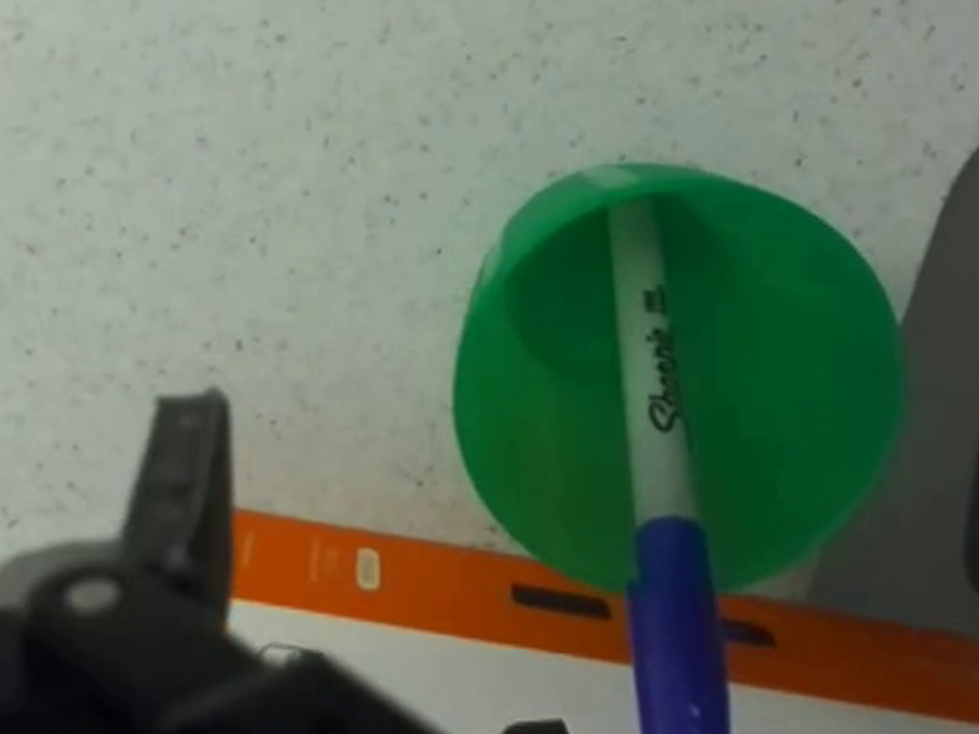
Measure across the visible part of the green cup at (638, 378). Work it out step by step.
Actual size ~ 7.7 cm
Opposite edges: (453, 378), (903, 378)
Size in the image = 903 - 453 = 450 px
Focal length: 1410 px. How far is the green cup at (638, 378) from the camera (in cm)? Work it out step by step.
Depth = focal length * actual size / size in the image = 1410 * 7.7 / 450 = 24.1 cm
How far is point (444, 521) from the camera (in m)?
0.345
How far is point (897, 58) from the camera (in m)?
0.308
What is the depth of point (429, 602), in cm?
31.6
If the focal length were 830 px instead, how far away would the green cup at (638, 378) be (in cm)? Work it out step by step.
Depth = focal length * actual size / size in the image = 830 * 7.7 / 450 = 14.2 cm
